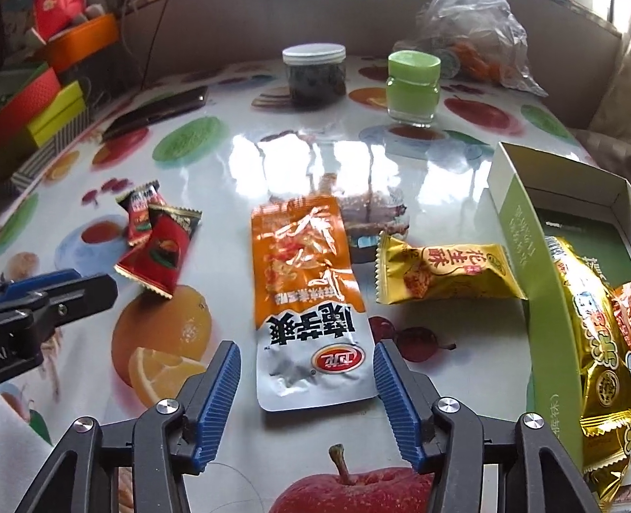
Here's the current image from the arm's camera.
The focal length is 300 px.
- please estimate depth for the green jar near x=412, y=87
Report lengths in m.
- about 0.236 m
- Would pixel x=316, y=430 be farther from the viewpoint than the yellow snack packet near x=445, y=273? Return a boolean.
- false
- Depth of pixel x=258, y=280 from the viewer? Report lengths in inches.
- about 6.1 in
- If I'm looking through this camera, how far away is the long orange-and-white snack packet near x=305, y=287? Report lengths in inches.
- about 5.7 in
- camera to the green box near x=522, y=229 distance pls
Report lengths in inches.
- about 5.4 in
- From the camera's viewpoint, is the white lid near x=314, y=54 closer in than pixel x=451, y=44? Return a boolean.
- true
